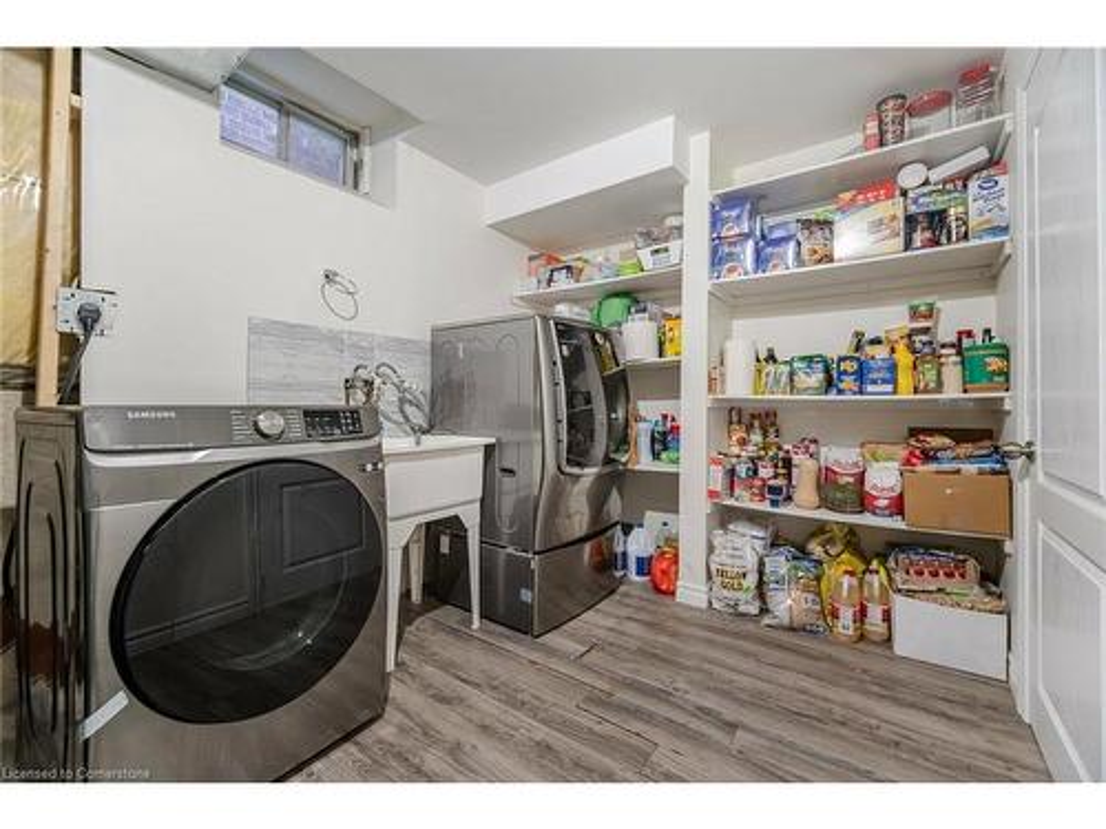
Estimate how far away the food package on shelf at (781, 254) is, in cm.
207.2
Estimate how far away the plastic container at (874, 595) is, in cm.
181.4
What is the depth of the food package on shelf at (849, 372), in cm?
193.8
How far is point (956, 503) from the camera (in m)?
1.605
